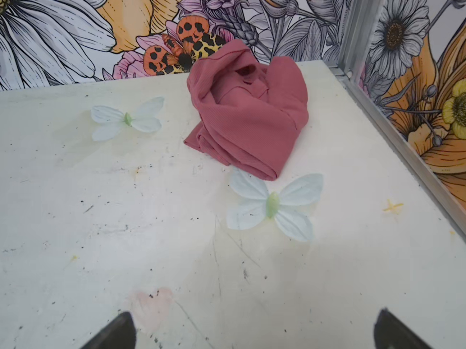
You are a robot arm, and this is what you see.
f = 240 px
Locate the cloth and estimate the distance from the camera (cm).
(249, 116), 24.0 cm
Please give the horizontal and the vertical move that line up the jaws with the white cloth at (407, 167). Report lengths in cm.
white cloth not found
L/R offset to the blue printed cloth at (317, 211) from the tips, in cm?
not visible
